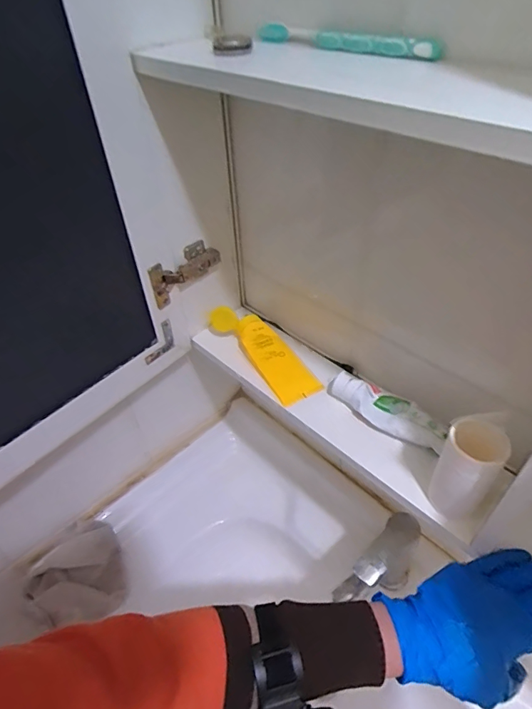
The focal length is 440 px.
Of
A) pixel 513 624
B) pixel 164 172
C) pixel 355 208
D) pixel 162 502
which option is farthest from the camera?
pixel 162 502

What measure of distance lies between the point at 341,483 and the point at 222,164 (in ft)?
1.86

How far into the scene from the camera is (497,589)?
1.257ft

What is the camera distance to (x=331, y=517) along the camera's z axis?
2.582 ft

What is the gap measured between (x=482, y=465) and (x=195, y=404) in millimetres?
570

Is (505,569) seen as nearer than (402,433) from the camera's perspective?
Yes

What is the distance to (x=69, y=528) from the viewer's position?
0.74 metres

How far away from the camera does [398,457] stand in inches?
19.94

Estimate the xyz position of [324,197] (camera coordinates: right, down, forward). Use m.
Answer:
(0.088, -0.237, 0.667)

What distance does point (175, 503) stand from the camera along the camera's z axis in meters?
0.83

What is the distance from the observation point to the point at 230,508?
0.83m

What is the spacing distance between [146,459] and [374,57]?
71.4 centimetres

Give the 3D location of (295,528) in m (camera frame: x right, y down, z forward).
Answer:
(0.054, 0.316, 0.803)

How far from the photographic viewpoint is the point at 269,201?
25.84 inches

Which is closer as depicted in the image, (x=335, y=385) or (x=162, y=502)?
(x=335, y=385)

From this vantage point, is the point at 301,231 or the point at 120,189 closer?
the point at 120,189

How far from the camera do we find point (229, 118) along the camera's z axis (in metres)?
0.54

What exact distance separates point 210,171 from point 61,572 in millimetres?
637

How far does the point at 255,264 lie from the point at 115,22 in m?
0.46

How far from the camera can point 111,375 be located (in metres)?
0.57

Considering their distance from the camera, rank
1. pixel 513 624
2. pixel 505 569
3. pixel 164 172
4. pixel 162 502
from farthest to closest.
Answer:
pixel 162 502
pixel 164 172
pixel 505 569
pixel 513 624

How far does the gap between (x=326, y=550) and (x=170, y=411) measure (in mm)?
367

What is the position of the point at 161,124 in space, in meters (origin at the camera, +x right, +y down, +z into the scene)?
(-0.119, -0.261, 0.500)
